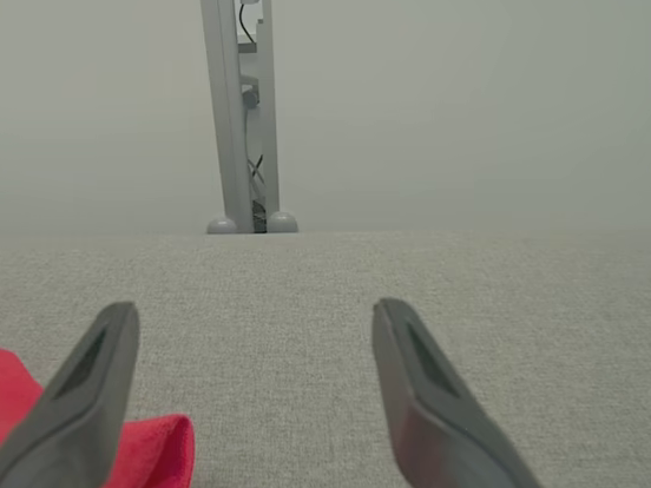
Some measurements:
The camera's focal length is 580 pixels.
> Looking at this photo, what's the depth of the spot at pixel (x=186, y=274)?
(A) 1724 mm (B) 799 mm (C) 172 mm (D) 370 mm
D
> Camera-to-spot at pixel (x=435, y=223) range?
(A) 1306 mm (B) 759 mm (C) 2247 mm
B
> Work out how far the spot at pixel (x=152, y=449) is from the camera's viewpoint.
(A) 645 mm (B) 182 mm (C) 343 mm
B
